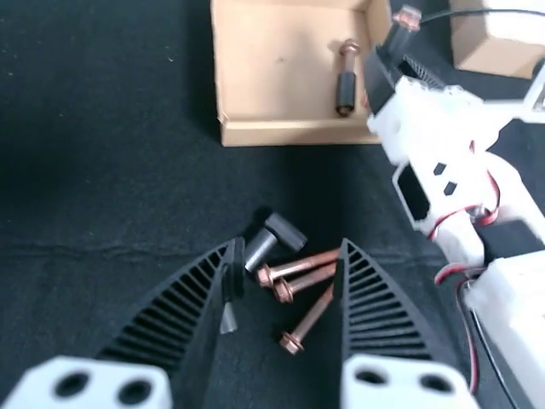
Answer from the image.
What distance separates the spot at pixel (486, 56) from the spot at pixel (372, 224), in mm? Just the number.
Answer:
189
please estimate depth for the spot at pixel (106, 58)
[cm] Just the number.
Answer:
31.1
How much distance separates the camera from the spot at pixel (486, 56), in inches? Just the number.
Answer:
13.9
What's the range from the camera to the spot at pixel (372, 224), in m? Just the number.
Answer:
0.324
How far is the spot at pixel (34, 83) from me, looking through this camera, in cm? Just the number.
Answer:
29.5
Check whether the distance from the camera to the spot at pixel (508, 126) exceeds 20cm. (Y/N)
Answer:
Y
